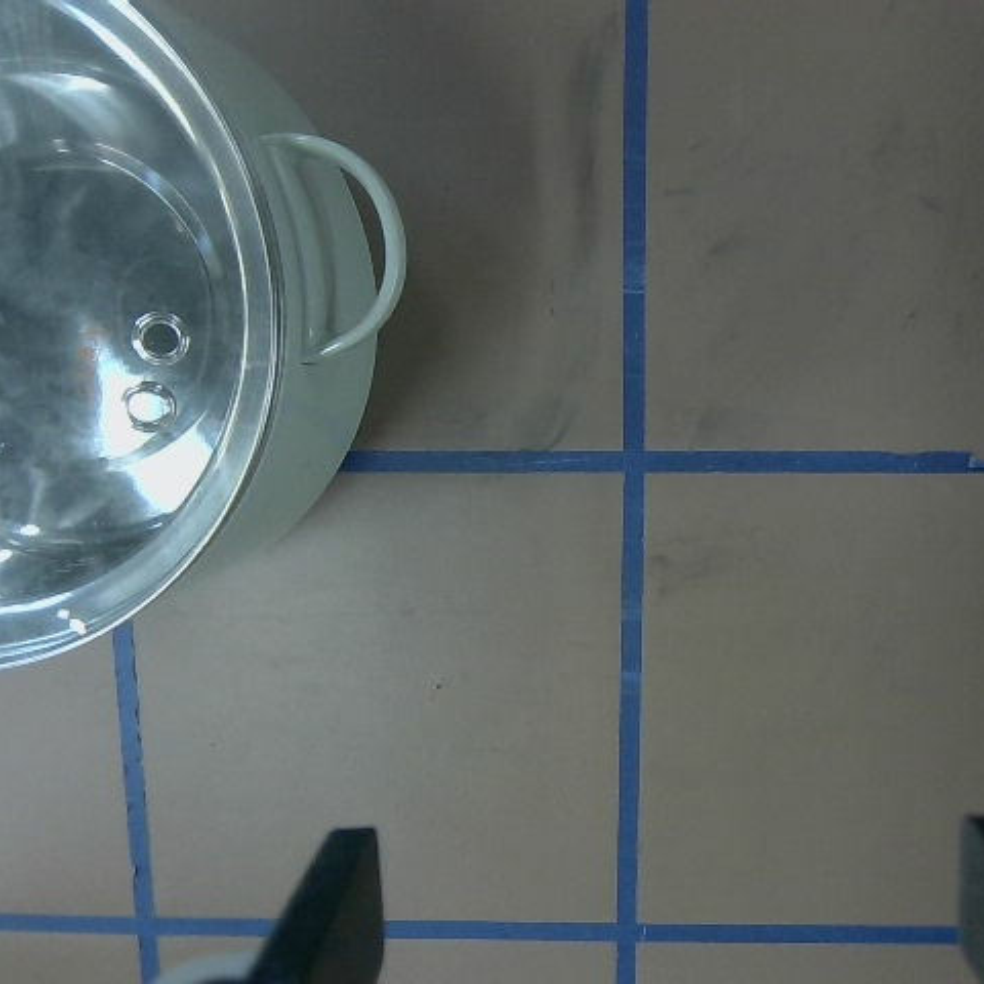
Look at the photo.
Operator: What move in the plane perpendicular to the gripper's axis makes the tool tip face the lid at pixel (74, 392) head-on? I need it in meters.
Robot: left: 0.203 / up: 0.077
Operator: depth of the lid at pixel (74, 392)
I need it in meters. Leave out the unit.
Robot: 0.348
